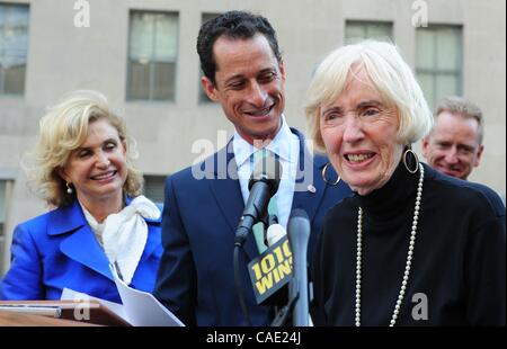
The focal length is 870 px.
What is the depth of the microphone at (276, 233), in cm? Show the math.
Edge pixels: (271, 224), (271, 246)
Real span across the line of sight ~ 5.8 cm
Apparent span = 246 - 224 = 22 px
Depth = focal length * real span / apparent span = 870 * 5.8 / 22 = 229.4 cm
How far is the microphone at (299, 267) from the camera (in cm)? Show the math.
Edge pixels: (298, 208), (300, 326)
Real span across the line of sight ~ 28.3 cm
Apparent span = sqrt((300 - 298)**2 + (326 - 208)**2) = 118 px
Depth = focal length * real span / apparent span = 870 * 28.3 / 118 = 208.7 cm
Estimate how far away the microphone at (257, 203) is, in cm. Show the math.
Edge pixels: (267, 150), (242, 246)
Real span across the line of sight ~ 27.8 cm
Apparent span = sqrt((267 - 242)**2 + (246 - 150)**2) = 99 px
Depth = focal length * real span / apparent span = 870 * 27.8 / 99 = 244.3 cm
